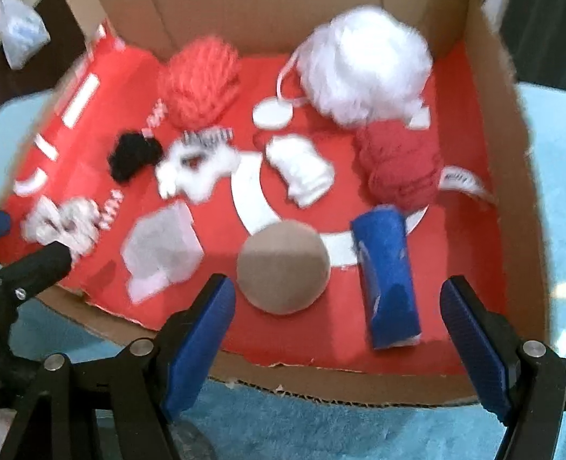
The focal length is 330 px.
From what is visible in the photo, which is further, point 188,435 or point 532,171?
point 188,435

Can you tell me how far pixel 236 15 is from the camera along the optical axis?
247mm

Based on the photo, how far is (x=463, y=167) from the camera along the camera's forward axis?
0.595 feet

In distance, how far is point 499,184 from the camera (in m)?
0.143

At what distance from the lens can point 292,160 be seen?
0.653ft

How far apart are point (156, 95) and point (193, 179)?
0.470 feet

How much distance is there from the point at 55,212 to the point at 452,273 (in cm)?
27.9

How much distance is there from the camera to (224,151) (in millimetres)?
221

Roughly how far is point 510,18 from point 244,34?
3.492ft

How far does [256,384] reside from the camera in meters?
0.131

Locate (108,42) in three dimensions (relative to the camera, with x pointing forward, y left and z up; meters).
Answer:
(0.276, 0.193, 0.186)

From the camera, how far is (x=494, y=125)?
151mm

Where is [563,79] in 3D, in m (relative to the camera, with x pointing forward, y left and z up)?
(0.508, -0.641, 0.338)

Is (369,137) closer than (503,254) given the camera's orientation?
No

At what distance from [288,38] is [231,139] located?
0.112 m

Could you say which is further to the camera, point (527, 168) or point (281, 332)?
point (281, 332)

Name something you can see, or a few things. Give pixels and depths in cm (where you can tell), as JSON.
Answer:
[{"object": "fuzzy orange ball", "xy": [201, 83], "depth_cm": 22.4}, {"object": "white mesh puff", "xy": [366, 70]}, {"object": "cardboard box", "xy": [506, 151], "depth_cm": 13.4}, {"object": "blue roll", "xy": [387, 280], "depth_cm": 15.9}]

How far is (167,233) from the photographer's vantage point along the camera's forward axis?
0.201m
